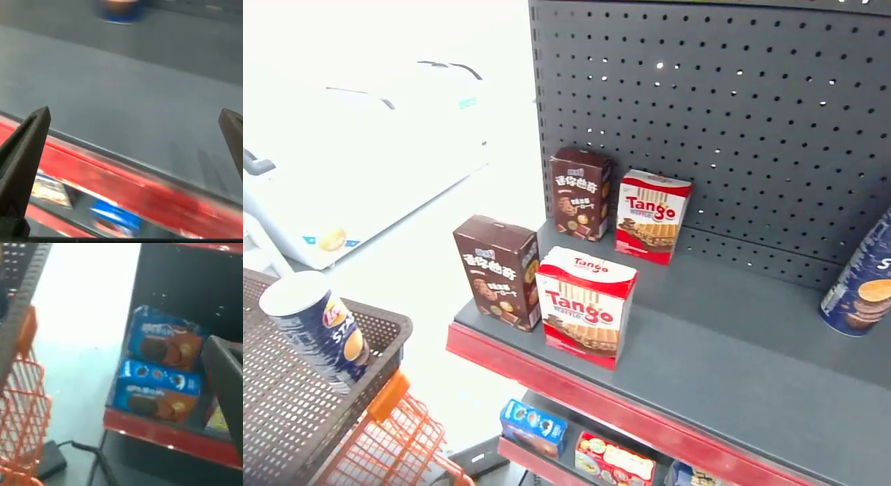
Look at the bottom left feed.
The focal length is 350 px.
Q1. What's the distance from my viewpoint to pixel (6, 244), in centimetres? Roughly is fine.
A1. 43 centimetres

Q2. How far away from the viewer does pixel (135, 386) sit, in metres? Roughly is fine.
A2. 0.58 metres

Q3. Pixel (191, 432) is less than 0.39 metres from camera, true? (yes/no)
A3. no

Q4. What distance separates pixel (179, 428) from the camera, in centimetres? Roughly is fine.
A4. 60 centimetres

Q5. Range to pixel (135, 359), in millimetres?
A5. 691 millimetres

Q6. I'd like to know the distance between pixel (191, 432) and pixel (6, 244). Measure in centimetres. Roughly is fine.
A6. 41 centimetres

